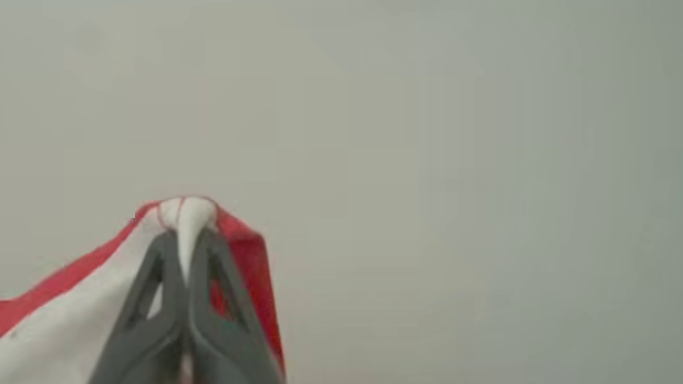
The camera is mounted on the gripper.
Looking at this photo, what's the depth of the point at (525, 323), in m? Digits only.
0.374
Depth to the point at (415, 156), please. Give it in m. Digits only.
0.382
If you stretched a string from the point at (664, 92) straight to the point at (339, 172), how long would it be, in m? Digits only.
0.205
Give me the depth of the point at (339, 172). Give it in m. Digits only.
0.381
How far from the camera would you say the point at (297, 105) is, in m? Digits only.
0.380
How far is the point at (664, 92) from me, looking through this camera, in m? Digits only.
0.392
